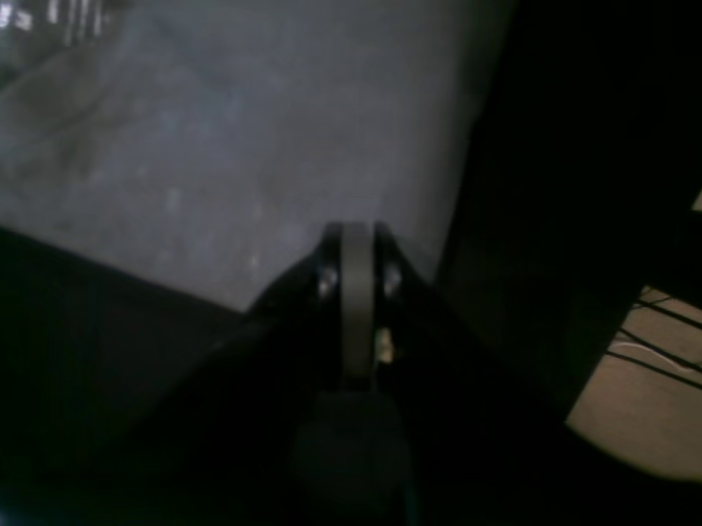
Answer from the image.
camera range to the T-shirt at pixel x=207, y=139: 16 centimeters.
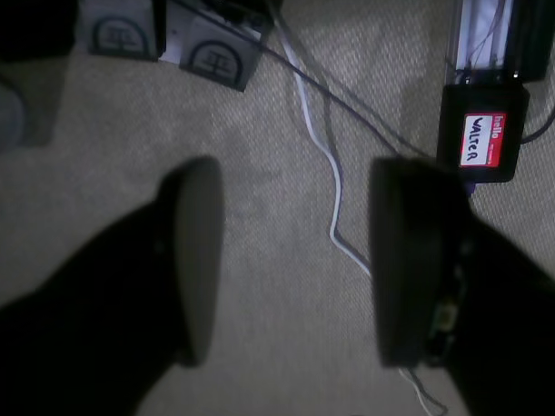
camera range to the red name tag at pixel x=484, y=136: 59 centimeters.
